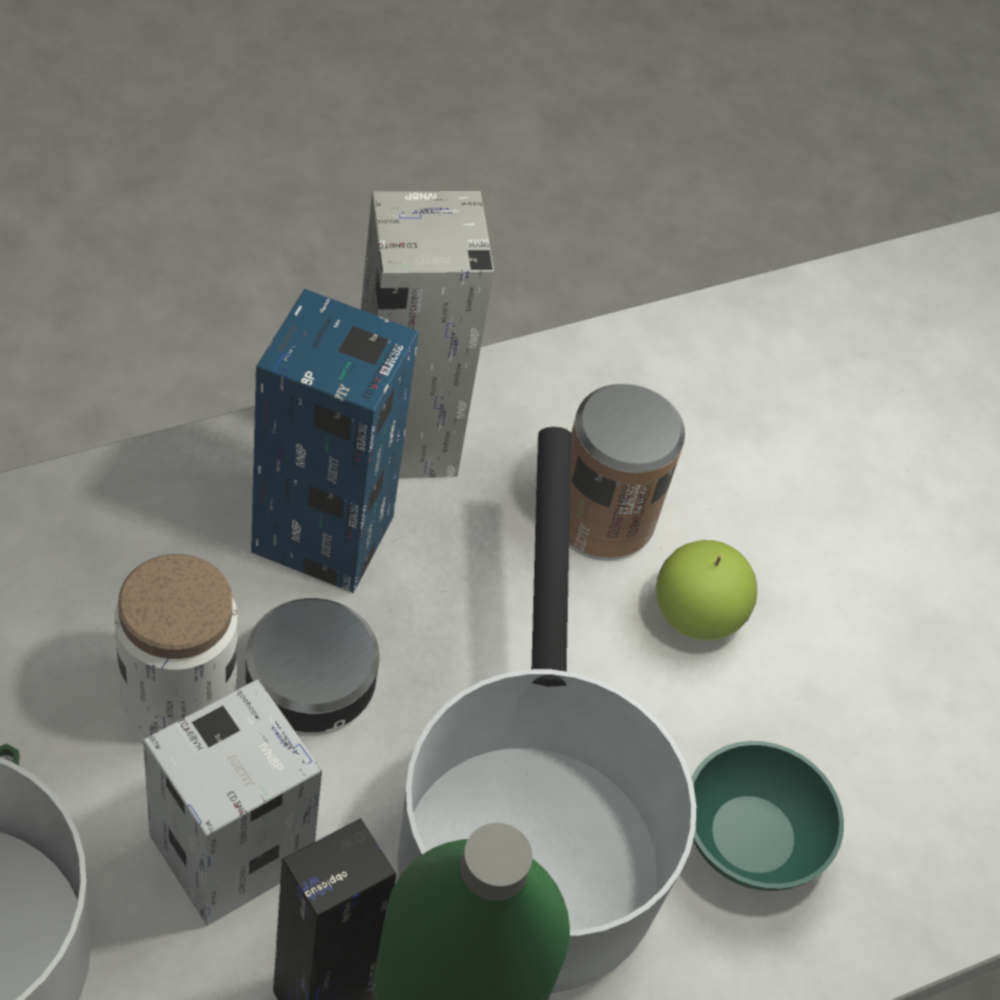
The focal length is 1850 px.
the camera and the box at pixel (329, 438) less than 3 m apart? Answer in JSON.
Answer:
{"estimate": true}
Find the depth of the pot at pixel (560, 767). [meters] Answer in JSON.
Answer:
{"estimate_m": 1.186}
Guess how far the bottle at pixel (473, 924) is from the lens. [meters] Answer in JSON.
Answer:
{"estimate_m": 0.827}
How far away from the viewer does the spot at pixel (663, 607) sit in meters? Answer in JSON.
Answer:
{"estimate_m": 1.234}
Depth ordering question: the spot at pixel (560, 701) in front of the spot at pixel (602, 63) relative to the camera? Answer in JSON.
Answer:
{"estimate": true}
